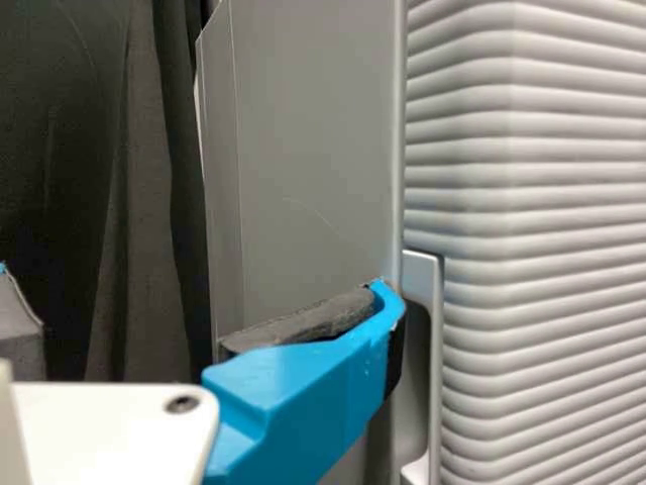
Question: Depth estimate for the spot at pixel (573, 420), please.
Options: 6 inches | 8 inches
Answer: 6 inches

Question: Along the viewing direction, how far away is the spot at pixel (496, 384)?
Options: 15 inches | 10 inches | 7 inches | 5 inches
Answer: 5 inches

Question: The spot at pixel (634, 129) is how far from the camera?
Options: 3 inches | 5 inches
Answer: 5 inches

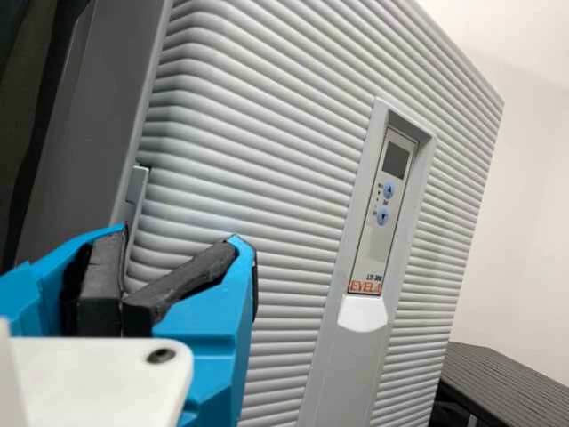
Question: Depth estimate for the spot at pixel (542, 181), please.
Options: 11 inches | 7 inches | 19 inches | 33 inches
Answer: 33 inches

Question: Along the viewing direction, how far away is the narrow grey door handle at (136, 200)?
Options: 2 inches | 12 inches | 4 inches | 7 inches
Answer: 7 inches

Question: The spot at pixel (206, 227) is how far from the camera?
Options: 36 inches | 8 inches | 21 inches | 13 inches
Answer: 8 inches

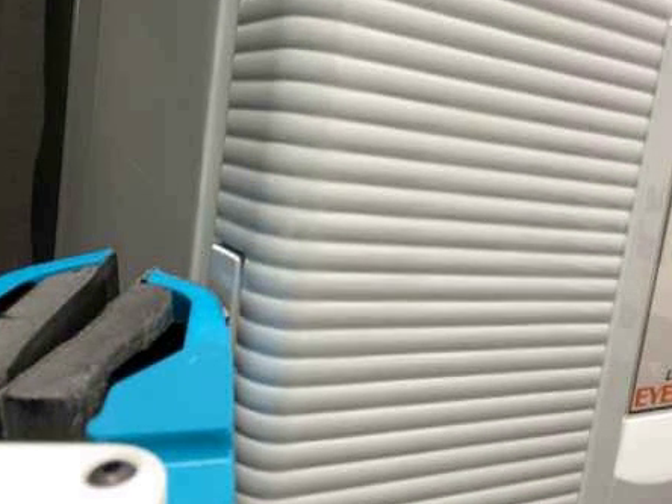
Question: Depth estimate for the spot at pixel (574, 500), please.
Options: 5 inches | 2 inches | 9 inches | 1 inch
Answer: 9 inches

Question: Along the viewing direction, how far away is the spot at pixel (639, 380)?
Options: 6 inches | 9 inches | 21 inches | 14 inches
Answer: 9 inches

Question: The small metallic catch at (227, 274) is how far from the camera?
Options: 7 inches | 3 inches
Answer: 7 inches

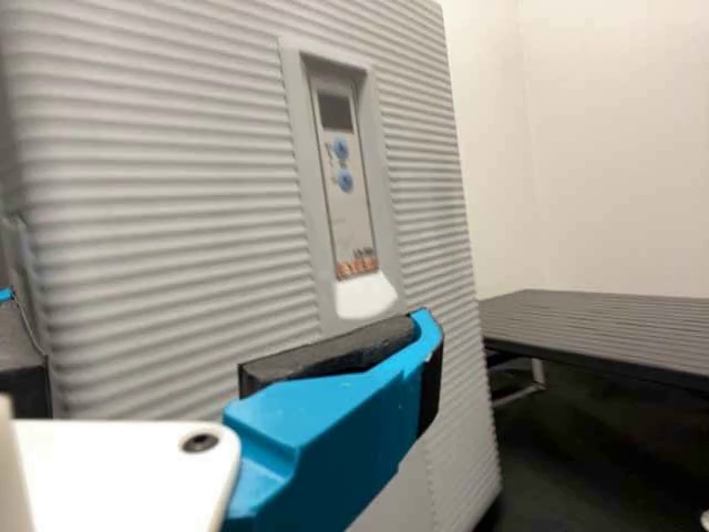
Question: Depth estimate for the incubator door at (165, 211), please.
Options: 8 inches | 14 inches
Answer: 8 inches

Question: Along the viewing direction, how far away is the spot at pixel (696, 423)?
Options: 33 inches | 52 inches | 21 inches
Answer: 21 inches

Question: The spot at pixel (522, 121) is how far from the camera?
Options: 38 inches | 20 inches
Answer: 38 inches

